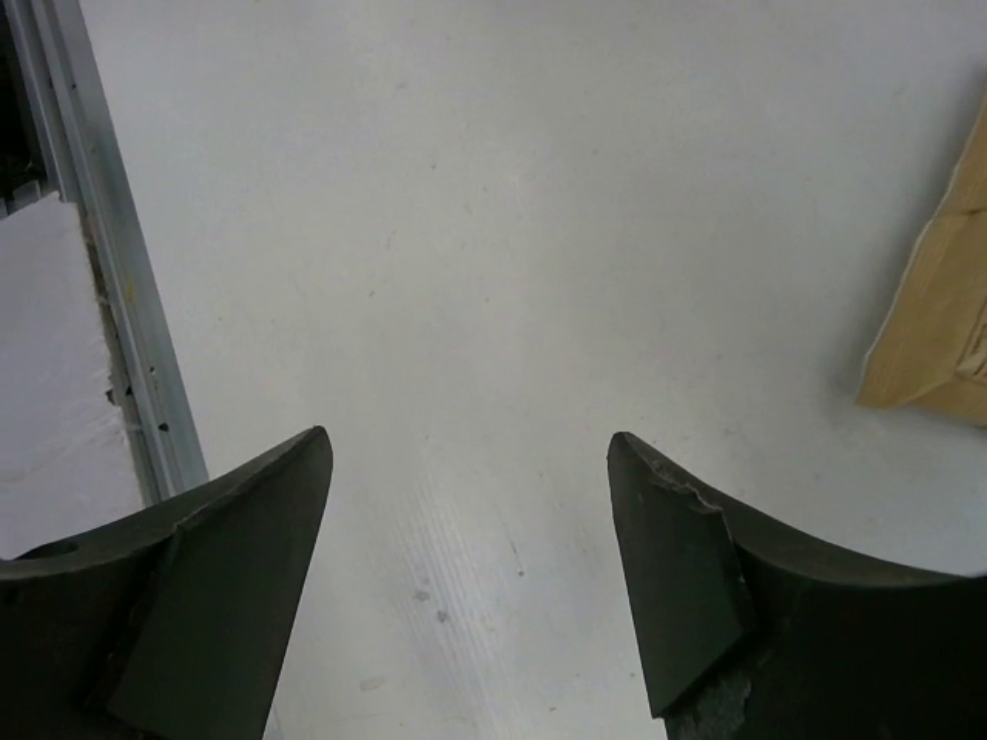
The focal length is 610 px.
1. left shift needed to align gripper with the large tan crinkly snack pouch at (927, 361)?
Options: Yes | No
No
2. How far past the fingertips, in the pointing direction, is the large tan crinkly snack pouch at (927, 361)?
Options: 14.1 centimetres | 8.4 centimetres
8.4 centimetres
